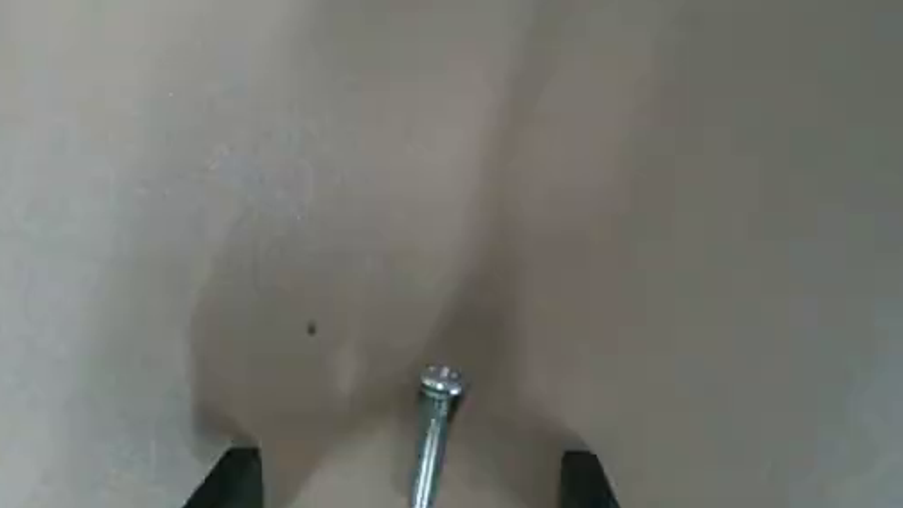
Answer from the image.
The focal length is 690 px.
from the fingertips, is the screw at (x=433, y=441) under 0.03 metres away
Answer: yes
